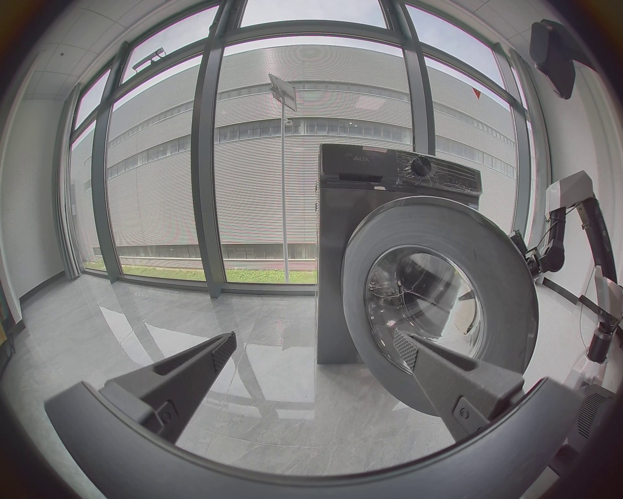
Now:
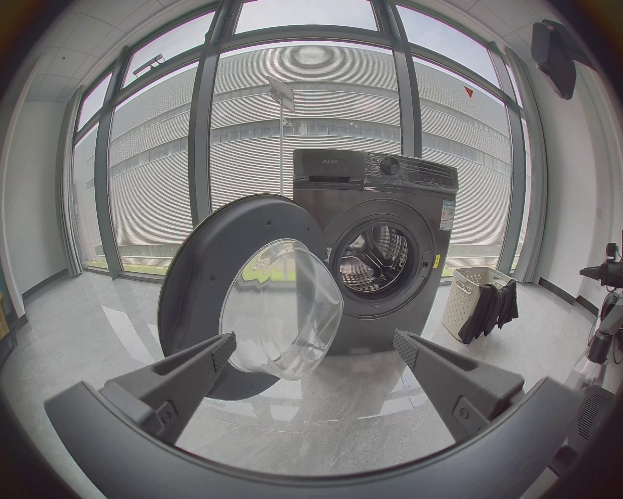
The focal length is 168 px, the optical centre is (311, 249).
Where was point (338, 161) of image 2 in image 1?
[370, 159]
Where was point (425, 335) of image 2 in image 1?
[441, 337]
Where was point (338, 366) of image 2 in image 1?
[358, 374]
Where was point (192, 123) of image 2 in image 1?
[195, 121]
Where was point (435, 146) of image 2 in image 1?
[446, 146]
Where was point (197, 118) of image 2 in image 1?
[201, 112]
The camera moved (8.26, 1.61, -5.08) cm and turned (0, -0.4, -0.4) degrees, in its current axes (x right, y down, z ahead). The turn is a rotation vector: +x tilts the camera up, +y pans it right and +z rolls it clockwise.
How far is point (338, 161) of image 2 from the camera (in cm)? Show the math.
Same point in image 1: (370, 159)
Lens distortion: too large to triangulate
Estimated depth ≈ 45.2 cm
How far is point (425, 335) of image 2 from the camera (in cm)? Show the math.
Same point in image 1: (441, 337)
Lens distortion: too large to triangulate
Estimated depth ≈ 76.7 cm
